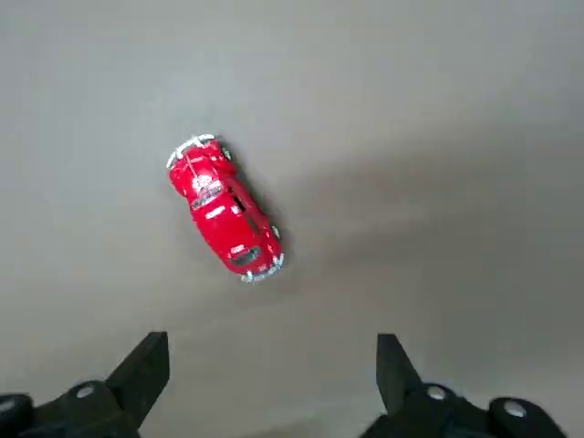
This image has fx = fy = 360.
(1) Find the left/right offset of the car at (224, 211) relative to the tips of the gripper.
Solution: I need to move sideways to line up with the car at (224, 211), and the move is 1.6 inches left.
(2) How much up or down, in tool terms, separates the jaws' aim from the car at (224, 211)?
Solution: In the gripper frame, the car at (224, 211)'s up/down displacement from the approach line is 1.9 inches up.
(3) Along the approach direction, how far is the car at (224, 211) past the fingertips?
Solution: Ignoring sideways offset, the car at (224, 211) is ahead of the fingertips along the approach axis by 3.9 inches.
